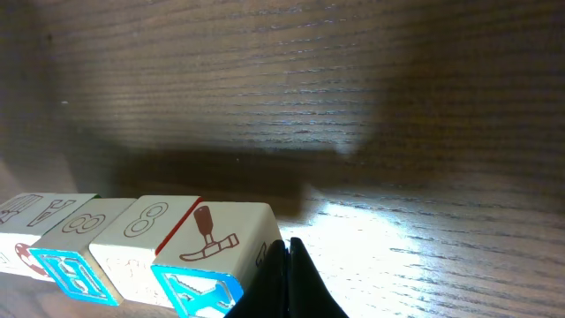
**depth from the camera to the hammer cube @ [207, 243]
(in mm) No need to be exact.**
90 millimetres

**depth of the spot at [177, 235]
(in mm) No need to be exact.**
96 millimetres

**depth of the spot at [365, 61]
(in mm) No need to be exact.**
97 millimetres

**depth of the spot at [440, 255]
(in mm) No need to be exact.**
103 millimetres

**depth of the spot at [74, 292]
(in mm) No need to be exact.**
118 millimetres

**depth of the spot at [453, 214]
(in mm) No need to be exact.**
98 millimetres

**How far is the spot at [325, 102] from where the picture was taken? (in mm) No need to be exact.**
106 millimetres

